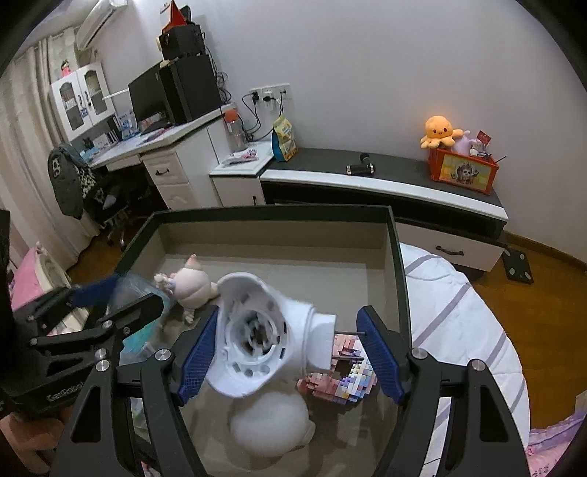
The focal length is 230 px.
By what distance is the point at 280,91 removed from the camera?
0.986 meters

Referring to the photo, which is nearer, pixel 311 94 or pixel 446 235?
pixel 446 235

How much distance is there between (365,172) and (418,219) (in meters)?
0.305

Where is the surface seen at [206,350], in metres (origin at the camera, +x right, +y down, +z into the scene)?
(-0.035, 0.042, 0.085)

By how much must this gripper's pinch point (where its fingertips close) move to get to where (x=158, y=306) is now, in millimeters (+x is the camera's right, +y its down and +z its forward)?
(-90, 1, 3)

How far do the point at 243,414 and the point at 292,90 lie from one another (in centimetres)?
127.2

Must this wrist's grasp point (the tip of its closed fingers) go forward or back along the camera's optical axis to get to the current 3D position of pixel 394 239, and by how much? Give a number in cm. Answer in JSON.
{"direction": "forward", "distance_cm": 4.4}

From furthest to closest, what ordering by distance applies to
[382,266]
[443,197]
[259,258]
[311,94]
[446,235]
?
[311,94] → [446,235] → [443,197] → [259,258] → [382,266]

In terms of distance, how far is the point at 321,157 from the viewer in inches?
42.48

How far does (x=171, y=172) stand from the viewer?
3.166 ft

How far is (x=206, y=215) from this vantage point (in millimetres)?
242

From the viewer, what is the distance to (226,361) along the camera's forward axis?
0.320ft

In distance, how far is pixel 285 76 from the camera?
91.4 cm

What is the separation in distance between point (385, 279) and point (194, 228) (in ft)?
0.721

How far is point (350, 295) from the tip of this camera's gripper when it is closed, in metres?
0.088

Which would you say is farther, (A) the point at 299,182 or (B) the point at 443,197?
(A) the point at 299,182

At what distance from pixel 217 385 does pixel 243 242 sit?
0.185m

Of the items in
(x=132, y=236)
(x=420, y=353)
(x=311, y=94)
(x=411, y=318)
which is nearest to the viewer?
(x=420, y=353)

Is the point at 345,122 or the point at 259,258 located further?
the point at 345,122

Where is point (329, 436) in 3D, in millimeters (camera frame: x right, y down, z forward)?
(28, 131, 118)

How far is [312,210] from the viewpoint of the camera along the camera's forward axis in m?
0.213

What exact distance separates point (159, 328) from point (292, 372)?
0.579 feet

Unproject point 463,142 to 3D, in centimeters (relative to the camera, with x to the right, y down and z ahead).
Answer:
(74.3, -46.3, 66.5)

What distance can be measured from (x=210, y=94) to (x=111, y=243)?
5.109ft

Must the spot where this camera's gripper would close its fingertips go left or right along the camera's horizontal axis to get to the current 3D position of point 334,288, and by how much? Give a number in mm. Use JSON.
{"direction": "right", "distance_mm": 41}

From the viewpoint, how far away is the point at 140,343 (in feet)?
0.462

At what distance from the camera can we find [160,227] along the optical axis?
0.262 metres
